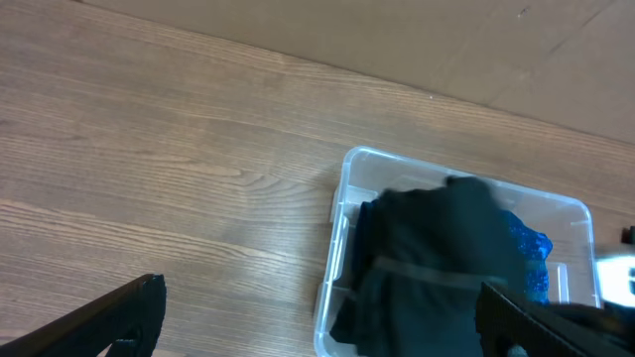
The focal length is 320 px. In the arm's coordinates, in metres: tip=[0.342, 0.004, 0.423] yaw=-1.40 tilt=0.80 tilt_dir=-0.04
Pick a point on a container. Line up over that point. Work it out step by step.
Container: at (378, 170)
Spot straight below the gripper: (261, 287)
Offset right in the picture ≈ 0.160 m
Offset up in the picture ≈ 0.169 m
Picture right, in the arm's axes = (cos(yaw), sin(yaw)) = (cos(-1.40), sin(-1.40)) = (0.170, -0.985)
Picture up, in the arm's axes = (-sin(yaw), cos(yaw)) = (0.985, 0.170)
Move = offset right × picture right + offset up × picture up = 0.160 × (0.170, -0.985) + 0.169 × (0.985, 0.170) = (0.194, -0.129) m
New position = tip + move = (0.342, 0.004) + (0.194, -0.129) = (0.536, -0.125) m
Length of the move = √(0.194² + (-0.129)²) = 0.233 m
Lined up before the move (within 0.02 m)? 0.233 ≥ 0.02, so no
